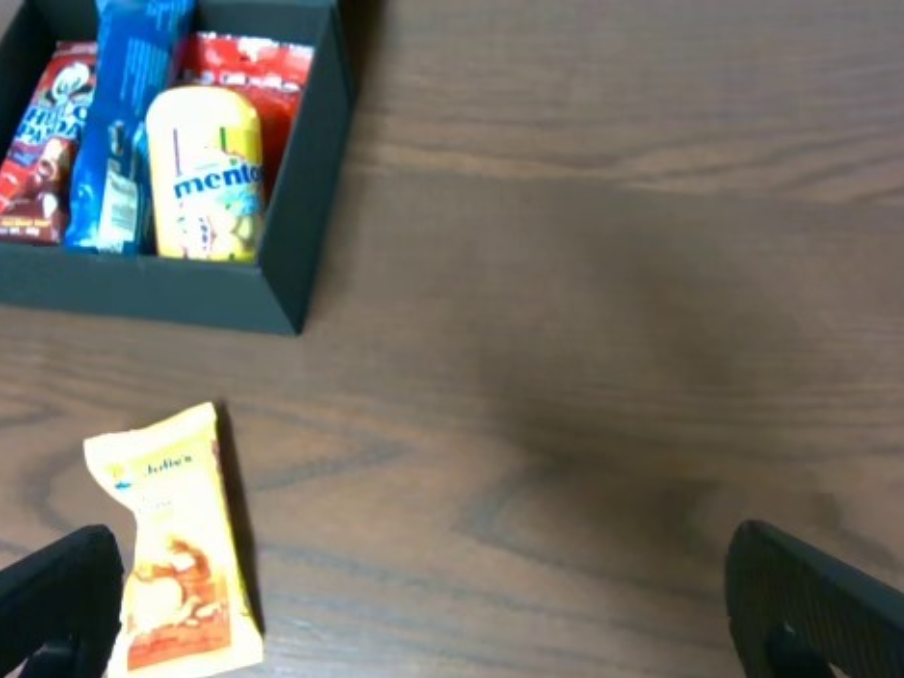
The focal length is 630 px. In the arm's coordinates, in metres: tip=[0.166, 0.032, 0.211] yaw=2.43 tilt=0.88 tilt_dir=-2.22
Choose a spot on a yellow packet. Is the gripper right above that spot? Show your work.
Yellow packet: at (191, 636)
Where the gripper would land: (447, 621)
Error right in the picture ≈ -0.114 m
Error up in the picture ≈ -0.007 m
Picture right, in the arm's axes = (cos(yaw), sin(yaw)) = (cos(2.43), sin(2.43)) = (-0.757, 0.653)
Picture up, in the arm's axes = (-sin(yaw), cos(yaw)) = (-0.653, -0.757)
Move = error right * picture right + error up * picture up = -0.114 * (-0.757, 0.653) + (-0.007) * (-0.653, -0.757) = (0.091, -0.069) m
New position = tip + move = (0.166, 0.032) + (0.091, -0.069) = (0.257, -0.037) m
Distance to move = sqrt(0.091^2 + (-0.069)^2) = 0.114 m
Lined up (within 0.02 m)? 0.114 >= 0.02, so no
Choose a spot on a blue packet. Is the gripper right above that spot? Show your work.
Blue packet: at (126, 76)
Where the gripper would land: (447, 621)
Error right in the picture ≈ -0.168 m
Error up in the picture ≈ 0.265 m
Picture right, in the arm's axes = (cos(yaw), sin(yaw)) = (cos(2.43), sin(2.43)) = (-0.757, 0.653)
Picture up, in the arm's axes = (-sin(yaw), cos(yaw)) = (-0.653, -0.757)
Move = error right * picture right + error up * picture up = -0.168 * (-0.757, 0.653) + 0.265 * (-0.653, -0.757) = (-0.046, -0.310) m
New position = tip + move = (0.166, 0.032) + (-0.046, -0.310) = (0.120, -0.278) m
Distance to move = sqrt((-0.046)^2 + (-0.310)^2) = 0.313 m
Lined up (within 0.02 m)? 0.313 >= 0.02, so no
